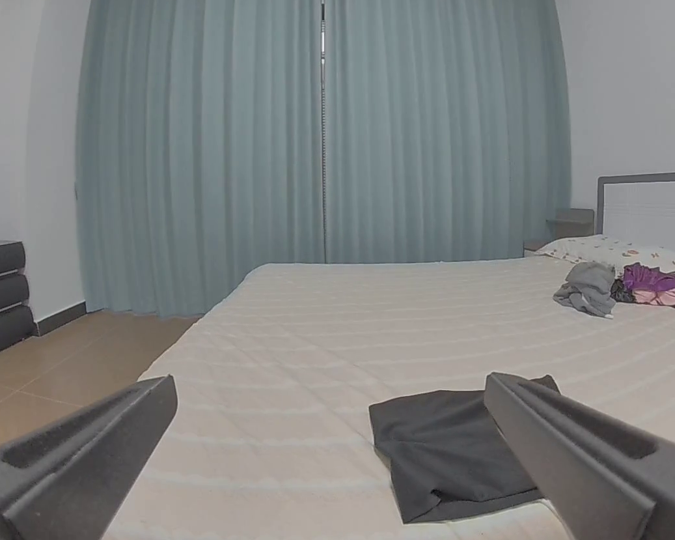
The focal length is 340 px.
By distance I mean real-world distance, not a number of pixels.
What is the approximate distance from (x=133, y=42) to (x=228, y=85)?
774 mm

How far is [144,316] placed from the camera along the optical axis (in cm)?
205.0

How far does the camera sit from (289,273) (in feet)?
4.891

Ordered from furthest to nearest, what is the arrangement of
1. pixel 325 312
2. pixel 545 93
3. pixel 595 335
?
1. pixel 545 93
2. pixel 325 312
3. pixel 595 335

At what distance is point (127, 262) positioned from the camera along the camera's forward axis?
77.13 inches

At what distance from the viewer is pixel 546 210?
2048 millimetres

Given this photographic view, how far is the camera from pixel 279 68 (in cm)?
175.2

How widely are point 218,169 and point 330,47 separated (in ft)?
3.285

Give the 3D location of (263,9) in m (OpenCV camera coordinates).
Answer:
(-0.454, -1.579, 1.663)

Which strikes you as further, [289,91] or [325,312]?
[289,91]

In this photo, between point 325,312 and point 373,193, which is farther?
point 373,193

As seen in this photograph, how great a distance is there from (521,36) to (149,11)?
2.523 metres

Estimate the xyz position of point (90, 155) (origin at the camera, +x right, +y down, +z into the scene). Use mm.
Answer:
(-1611, -697, 1797)

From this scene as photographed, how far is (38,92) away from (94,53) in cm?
55.1

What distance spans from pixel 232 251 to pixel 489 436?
1.796m

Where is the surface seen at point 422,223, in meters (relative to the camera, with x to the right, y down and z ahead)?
(0.516, -0.277, 1.994)

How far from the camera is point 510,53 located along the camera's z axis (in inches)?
70.49

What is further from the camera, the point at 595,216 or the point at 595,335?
the point at 595,216

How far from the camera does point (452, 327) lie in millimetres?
834

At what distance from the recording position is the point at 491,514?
12.18 inches

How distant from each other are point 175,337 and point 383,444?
1.674 meters

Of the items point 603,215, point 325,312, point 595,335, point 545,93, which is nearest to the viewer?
point 595,335

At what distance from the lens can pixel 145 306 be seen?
202.9 cm
